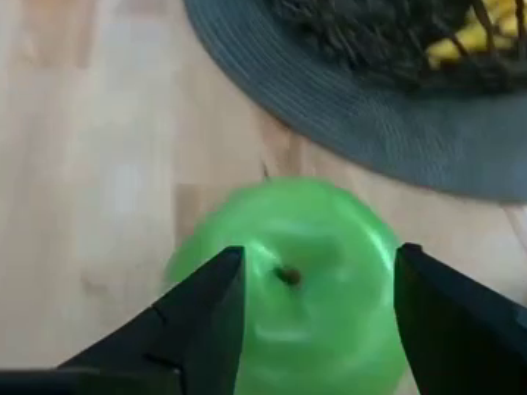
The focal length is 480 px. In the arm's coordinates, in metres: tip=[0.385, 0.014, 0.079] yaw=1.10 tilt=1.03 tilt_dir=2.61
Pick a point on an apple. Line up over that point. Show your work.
Apple: pixel (288, 306)
Going straight down, the gripper lands at: (314, 315)
Error right in the image ≈ -0.007 m
Error up in the image ≈ 0.003 m
Image right, in the arm's axes = (cos(yaw), sin(yaw)) = (cos(1.10), sin(1.10)) = (0.454, 0.891)
Image up, in the arm's axes = (-sin(yaw), cos(yaw)) = (-0.891, 0.454)
Move = error right × image right + error up × image up = -0.007 × (0.454, 0.891) + 0.003 × (-0.891, 0.454) = (-0.006, -0.005) m
Goal = tip + move = (0.385, 0.014) + (-0.006, -0.005) = (0.379, 0.009) m
Distance to move = √((-0.006)² + (-0.005)²) = 0.008 m
Already lined up (within 0.02 m)? 0.008 < 0.02, so yes
